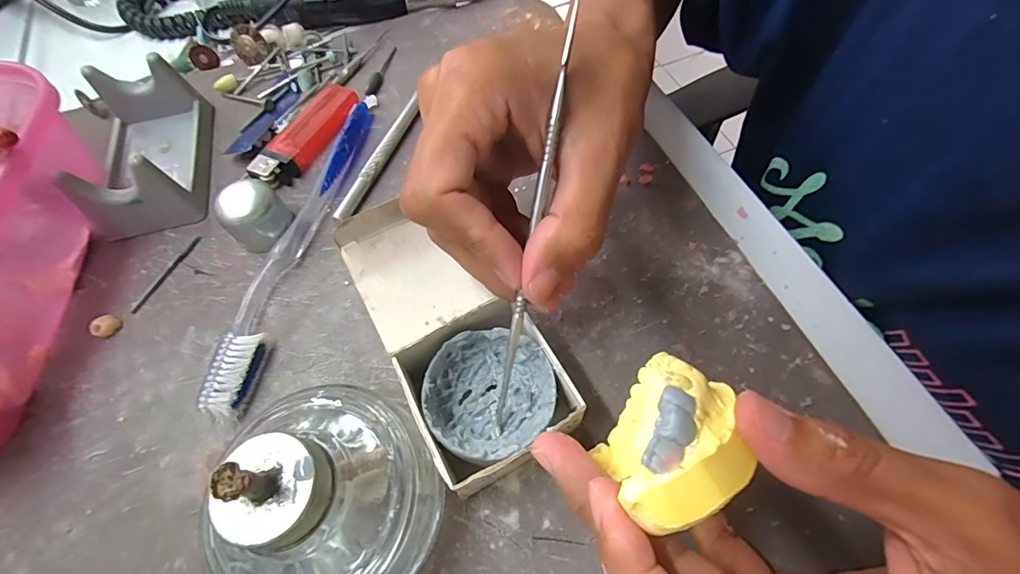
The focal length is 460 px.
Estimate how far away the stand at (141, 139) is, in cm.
25.5
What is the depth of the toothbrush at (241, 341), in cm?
23.8
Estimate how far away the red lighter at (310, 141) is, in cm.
27.2
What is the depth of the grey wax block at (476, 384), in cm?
18.2
